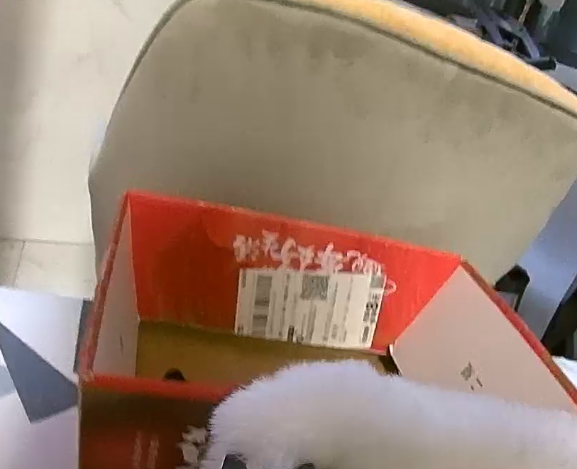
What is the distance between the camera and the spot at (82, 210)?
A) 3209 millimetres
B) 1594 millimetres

B)

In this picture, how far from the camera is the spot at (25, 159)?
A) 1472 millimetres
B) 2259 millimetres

A)

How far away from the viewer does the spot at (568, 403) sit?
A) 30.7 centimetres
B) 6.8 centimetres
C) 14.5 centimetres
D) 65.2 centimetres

A)

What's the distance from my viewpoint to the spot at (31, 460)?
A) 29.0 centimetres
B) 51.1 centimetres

A)

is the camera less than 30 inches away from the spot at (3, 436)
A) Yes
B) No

A)

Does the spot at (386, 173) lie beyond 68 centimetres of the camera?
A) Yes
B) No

B)

